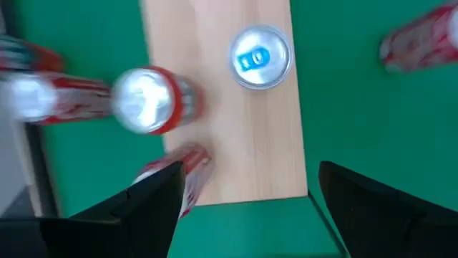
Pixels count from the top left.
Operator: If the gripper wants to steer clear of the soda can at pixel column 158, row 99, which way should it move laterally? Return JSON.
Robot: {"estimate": "right"}
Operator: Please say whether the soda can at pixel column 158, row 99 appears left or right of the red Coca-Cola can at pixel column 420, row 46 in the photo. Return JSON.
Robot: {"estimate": "left"}
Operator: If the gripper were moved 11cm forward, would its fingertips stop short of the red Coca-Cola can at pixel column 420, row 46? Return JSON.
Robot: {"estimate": true}
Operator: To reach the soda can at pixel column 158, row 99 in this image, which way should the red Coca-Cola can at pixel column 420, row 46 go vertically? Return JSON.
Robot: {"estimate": "down"}
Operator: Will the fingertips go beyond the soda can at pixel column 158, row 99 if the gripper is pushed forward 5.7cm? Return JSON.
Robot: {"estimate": false}
